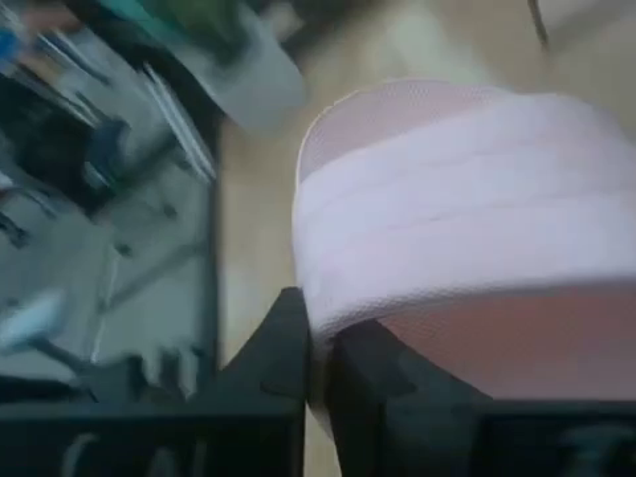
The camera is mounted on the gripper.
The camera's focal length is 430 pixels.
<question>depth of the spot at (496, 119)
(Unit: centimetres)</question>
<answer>Somewhere near 10.9 centimetres.</answer>
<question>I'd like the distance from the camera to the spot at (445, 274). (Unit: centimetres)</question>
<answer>Roughly 7.5 centimetres.</answer>
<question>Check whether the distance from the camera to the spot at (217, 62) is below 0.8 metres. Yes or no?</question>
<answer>yes</answer>
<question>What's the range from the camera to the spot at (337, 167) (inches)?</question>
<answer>About 4.6 inches.</answer>
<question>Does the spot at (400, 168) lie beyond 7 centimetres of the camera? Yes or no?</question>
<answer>yes</answer>
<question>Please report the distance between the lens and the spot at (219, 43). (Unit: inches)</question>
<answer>The camera is 17.7 inches from the spot at (219, 43).</answer>
